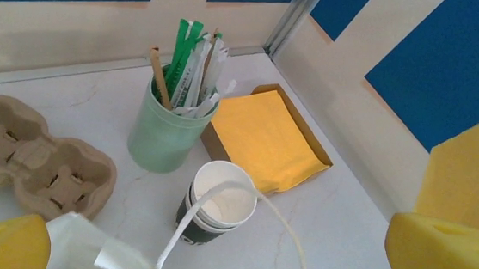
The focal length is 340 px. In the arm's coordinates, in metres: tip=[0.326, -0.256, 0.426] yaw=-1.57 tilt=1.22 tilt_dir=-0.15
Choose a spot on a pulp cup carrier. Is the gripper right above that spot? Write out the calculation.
Pulp cup carrier: at (21, 162)
Spot straight below the gripper: below the image
Error right in the image ≈ -0.123 m
Error up in the image ≈ 0.189 m
Image right, in the arm's axes = (cos(yaw), sin(yaw)) = (cos(-1.57), sin(-1.57)) = (0.001, -1.000)
Image up, in the arm's axes = (-sin(yaw), cos(yaw)) = (1.000, 0.001)
Move = error right × image right + error up × image up = -0.123 × (0.001, -1.000) + 0.189 × (1.000, 0.001) = (0.189, 0.123) m
Target = tip + move = (0.326, -0.256) + (0.189, 0.123) = (0.515, -0.133) m
Distance to move = √(0.189² + 0.123²) = 0.225 m
Lined up (within 0.02 m)? 0.225 ≥ 0.02, so no
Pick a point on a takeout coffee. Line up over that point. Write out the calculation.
Takeout coffee: at (215, 205)
Spot straight below the gripper: below the image
Error right in the image ≈ 0.111 m
Error up in the image ≈ 0.154 m
Image right, in the arm's axes = (cos(yaw), sin(yaw)) = (cos(-1.57), sin(-1.57)) = (0.001, -1.000)
Image up, in the arm's axes = (-sin(yaw), cos(yaw)) = (1.000, 0.001)
Move = error right × image right + error up × image up = 0.111 × (0.001, -1.000) + 0.154 × (1.000, 0.001) = (0.154, -0.111) m
Target = tip + move = (0.326, -0.256) + (0.154, -0.111) = (0.480, -0.367) m
Distance to move = √(0.154² + (-0.111)²) = 0.190 m
Already lined up (within 0.02 m)? 0.190 ≥ 0.02, so no
